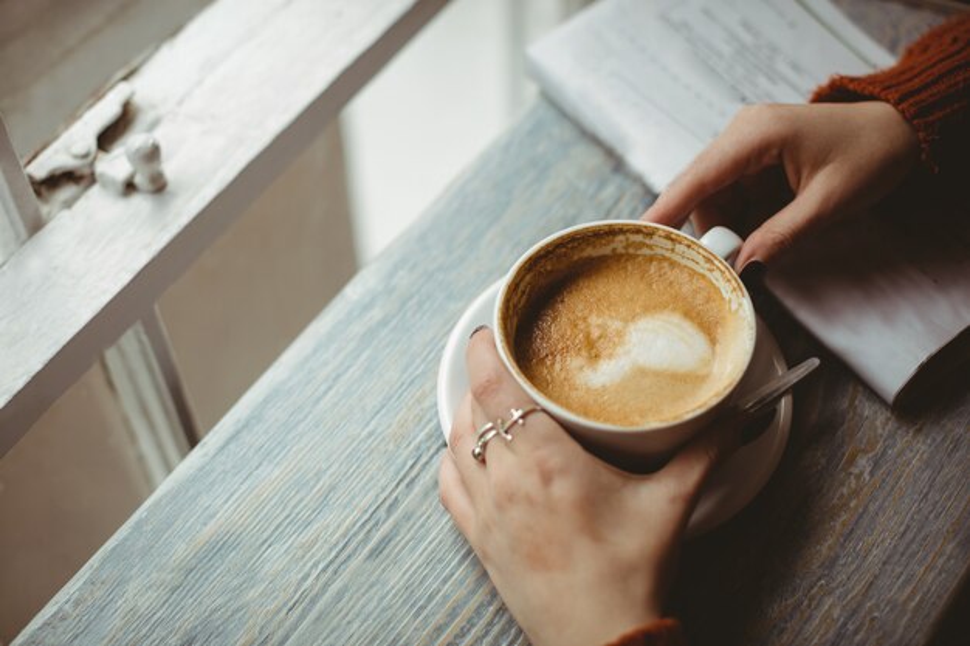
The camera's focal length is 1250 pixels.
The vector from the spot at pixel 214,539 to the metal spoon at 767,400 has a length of 0.232 m.
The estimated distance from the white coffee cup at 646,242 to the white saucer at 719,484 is 0.102 m.
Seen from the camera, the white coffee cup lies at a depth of 0.514 m.
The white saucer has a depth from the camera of 0.498 m.
